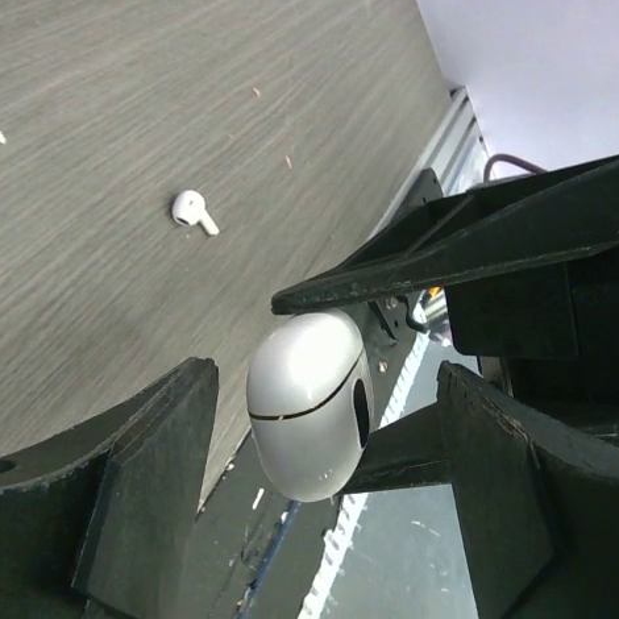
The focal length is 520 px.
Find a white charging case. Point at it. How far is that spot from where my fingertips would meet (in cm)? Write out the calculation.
Where the fingertips would meet: at (325, 369), depth ≈ 14.9 cm
White charging case: at (310, 422), depth ≈ 11.8 cm
Forward = object depth − fingertip depth = 11.8 − 14.9 = -3.1 cm
Right of the fingertips ≈ -0.3 cm
Down from the fingertips ≈ 0.8 cm
Distance = √(forward² + right² + down²) = √((-3.1)² + (-0.3)² + 0.8²) = 3.2 cm
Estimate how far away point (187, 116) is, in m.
0.287
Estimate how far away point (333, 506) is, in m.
0.355
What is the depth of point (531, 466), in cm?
7.7
